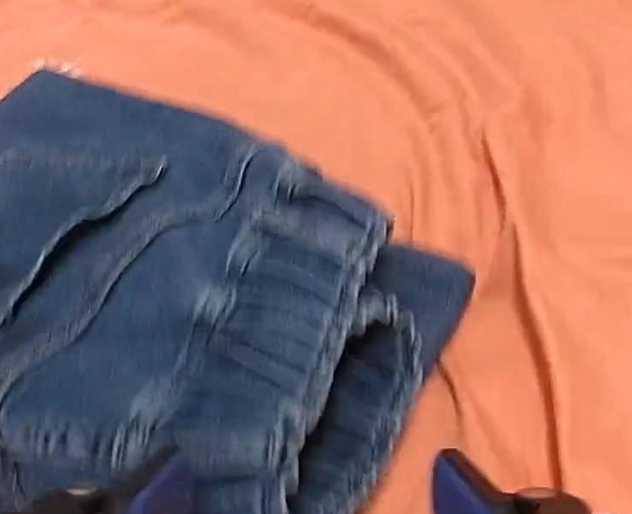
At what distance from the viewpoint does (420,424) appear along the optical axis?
0.821 feet

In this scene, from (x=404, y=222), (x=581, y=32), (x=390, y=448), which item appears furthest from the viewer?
(x=581, y=32)

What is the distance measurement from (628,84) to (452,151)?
0.560 feet

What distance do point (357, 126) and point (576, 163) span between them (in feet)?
0.424

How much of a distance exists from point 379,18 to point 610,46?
0.589ft

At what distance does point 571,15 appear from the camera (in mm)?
469

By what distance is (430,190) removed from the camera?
13.07 inches

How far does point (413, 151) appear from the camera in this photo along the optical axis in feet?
1.151

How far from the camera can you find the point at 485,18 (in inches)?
17.90

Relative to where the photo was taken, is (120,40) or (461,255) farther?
(120,40)

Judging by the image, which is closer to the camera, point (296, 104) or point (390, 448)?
point (390, 448)

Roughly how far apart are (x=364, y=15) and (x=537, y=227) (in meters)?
0.220

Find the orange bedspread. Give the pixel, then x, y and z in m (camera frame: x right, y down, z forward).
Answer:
(621, 141), at (0.192, -0.076, 0.369)

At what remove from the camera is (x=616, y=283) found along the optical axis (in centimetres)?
28.8

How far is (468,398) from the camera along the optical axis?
0.843ft

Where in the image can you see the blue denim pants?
[113,312]

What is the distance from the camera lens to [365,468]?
0.220 meters

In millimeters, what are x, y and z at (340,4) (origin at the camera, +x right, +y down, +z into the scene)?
(18, -189, 452)

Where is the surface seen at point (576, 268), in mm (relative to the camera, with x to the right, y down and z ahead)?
(126, 4, 293)
